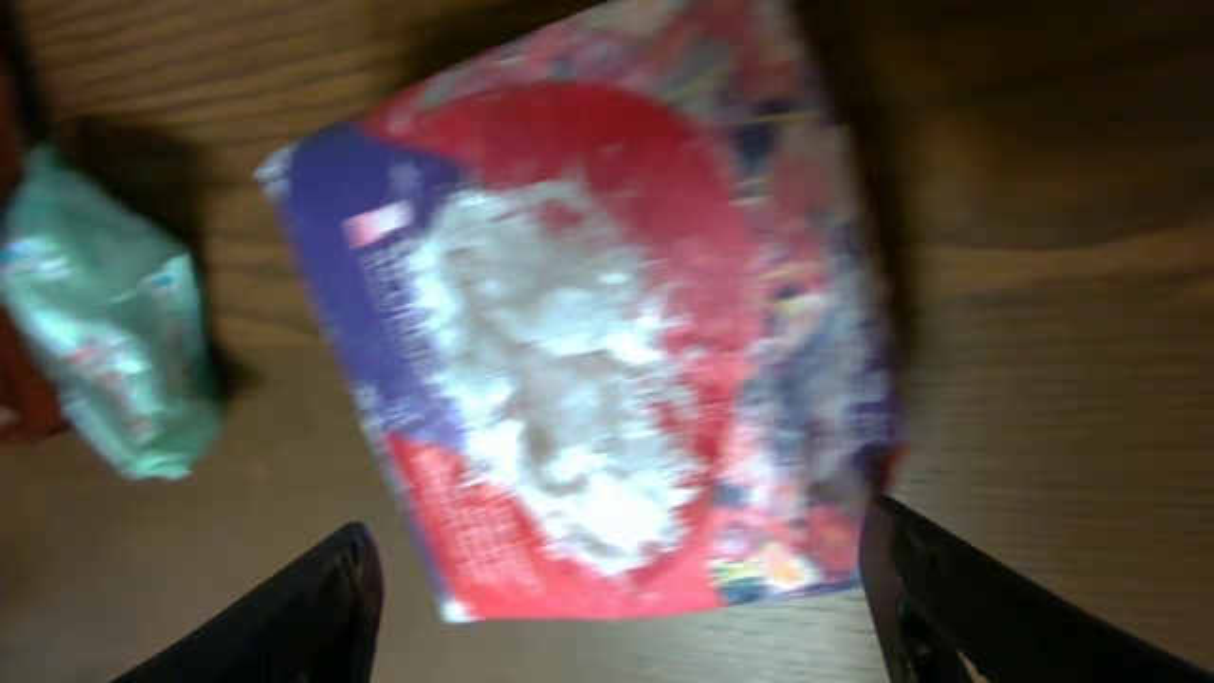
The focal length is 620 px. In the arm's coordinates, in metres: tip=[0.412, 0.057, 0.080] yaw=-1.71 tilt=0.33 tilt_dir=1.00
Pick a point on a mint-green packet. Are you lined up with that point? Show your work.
Mint-green packet: at (99, 285)
Going straight down, the gripper lands at: (655, 455)
Error right in the picture ≈ -0.187 m
Error up in the picture ≈ 0.020 m
Picture right, in the arm's axes = (cos(yaw), sin(yaw)) = (cos(-1.71), sin(-1.71)) = (-0.139, -0.990)
Picture up, in the arm's axes = (-sin(yaw), cos(yaw)) = (0.990, -0.139)
Move = error right × picture right + error up × picture up = -0.187 × (-0.139, -0.990) + 0.020 × (0.990, -0.139) = (0.046, 0.182) m
Goal = tip + move = (0.412, 0.057) + (0.046, 0.182) = (0.458, 0.239) m
Distance to move = √(0.046² + 0.182²) = 0.188 m
Lined up (within 0.02 m)? 0.188 ≥ 0.02, so no
